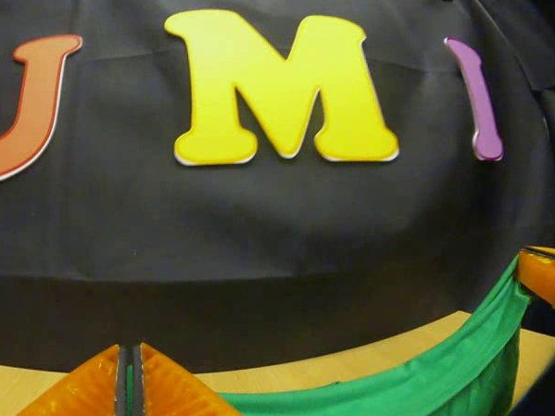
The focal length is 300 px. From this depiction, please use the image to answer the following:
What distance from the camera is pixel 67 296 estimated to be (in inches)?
10.22

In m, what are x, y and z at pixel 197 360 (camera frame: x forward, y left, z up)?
(0.306, 0.080, -0.209)

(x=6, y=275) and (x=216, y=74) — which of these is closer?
(x=6, y=275)

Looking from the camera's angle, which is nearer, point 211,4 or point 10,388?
point 10,388

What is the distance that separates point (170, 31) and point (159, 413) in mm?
455

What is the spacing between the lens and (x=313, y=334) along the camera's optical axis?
1.187 feet

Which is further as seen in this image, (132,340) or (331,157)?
(331,157)

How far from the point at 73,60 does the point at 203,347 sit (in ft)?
1.506

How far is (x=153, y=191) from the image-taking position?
11.99 inches

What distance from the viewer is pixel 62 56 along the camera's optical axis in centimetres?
28.0

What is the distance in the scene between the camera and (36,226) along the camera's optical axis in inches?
9.93

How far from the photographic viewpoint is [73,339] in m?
0.255

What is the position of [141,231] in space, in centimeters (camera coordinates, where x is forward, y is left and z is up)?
(29.5, 14.6, -2.9)

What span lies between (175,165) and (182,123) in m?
0.060

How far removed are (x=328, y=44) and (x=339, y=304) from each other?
1.408 ft

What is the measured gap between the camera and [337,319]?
374 millimetres

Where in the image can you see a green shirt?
[400, 413]

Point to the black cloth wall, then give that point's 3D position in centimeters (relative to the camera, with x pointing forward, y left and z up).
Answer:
[141,237], at (29.5, 14.6, -3.7)

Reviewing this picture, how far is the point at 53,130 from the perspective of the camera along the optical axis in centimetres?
26.9
